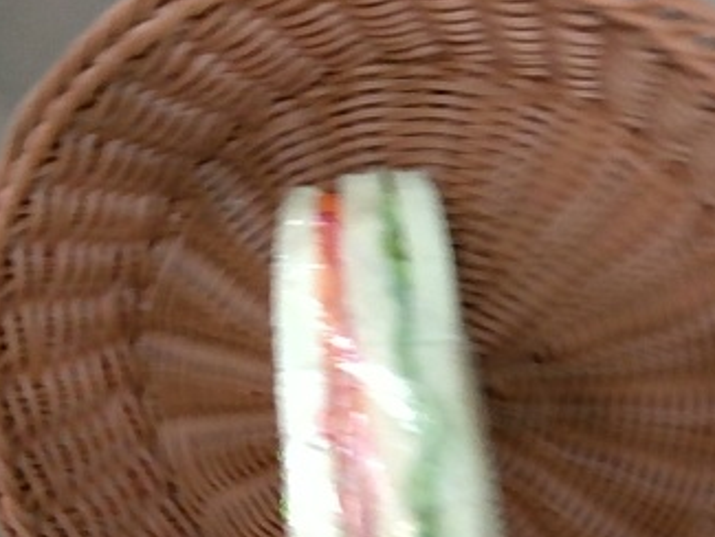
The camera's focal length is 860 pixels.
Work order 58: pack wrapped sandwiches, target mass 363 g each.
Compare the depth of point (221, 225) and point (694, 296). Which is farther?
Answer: point (221, 225)
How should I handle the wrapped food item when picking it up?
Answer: Grip it gently so the soft bread doesn't get squashed.
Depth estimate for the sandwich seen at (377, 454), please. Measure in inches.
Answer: 8.4 in
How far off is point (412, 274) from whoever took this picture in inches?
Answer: 9.6 in
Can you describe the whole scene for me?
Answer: A plastic-wrapped sandwich with white bread and red and green filling layers lies in a brown woven basket. The image is blurry, and a bit of plain grey background shows in the top left corner.
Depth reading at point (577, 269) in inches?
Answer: 11.0 in
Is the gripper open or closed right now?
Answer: Can't tell, gripper not visible
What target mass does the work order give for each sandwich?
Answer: The work order gives a target mass of 363 g each.
